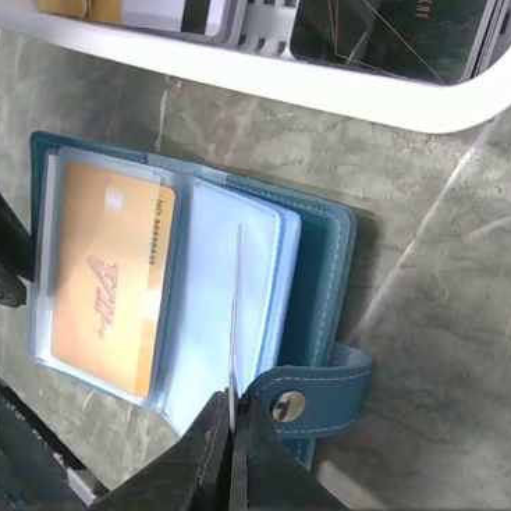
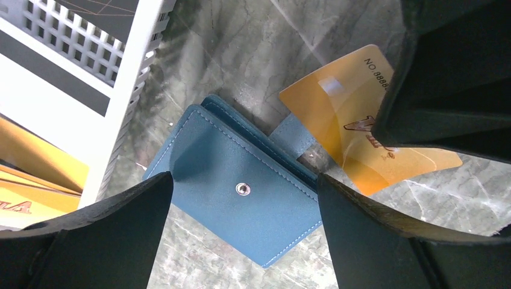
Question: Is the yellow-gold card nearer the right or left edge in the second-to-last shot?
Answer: left

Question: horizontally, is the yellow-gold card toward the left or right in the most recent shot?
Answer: right

